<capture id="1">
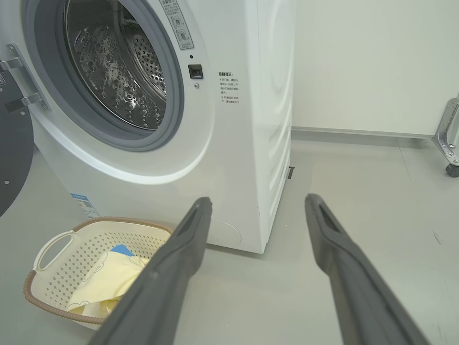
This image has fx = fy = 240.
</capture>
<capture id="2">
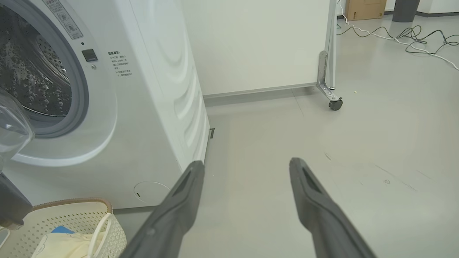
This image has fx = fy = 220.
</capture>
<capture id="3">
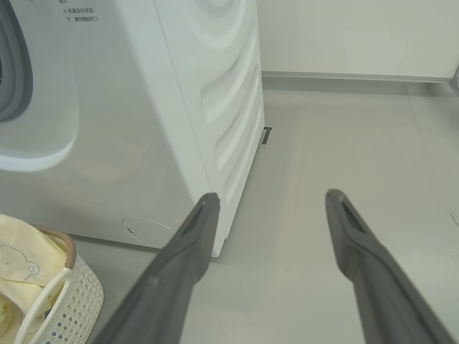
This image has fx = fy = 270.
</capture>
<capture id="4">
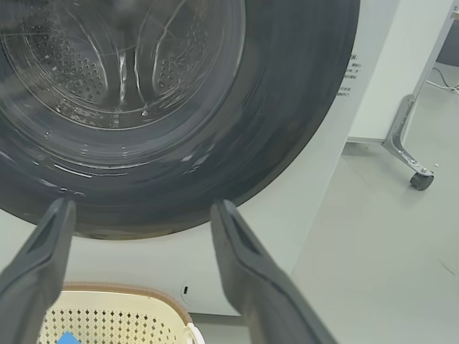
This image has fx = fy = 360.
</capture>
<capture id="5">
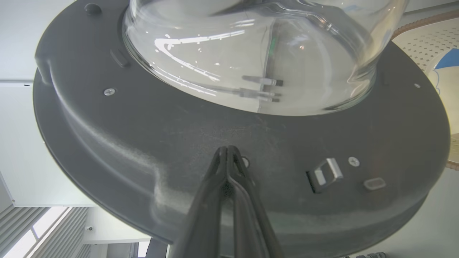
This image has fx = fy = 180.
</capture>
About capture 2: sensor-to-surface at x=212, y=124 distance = 1.067 m
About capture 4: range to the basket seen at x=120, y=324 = 0.500 m
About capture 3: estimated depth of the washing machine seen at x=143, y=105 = 0.276 m
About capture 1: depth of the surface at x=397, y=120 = 0.864 m
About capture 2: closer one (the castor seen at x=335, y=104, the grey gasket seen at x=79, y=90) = The grey gasket
